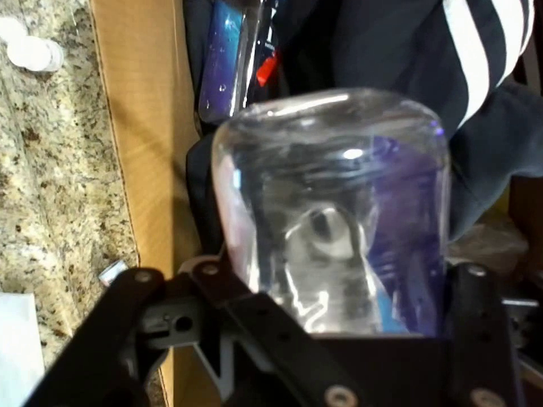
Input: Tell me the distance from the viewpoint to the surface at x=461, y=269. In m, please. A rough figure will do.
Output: 0.13
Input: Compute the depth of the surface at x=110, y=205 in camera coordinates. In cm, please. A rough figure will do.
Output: 51
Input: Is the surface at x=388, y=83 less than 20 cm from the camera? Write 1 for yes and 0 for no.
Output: 0
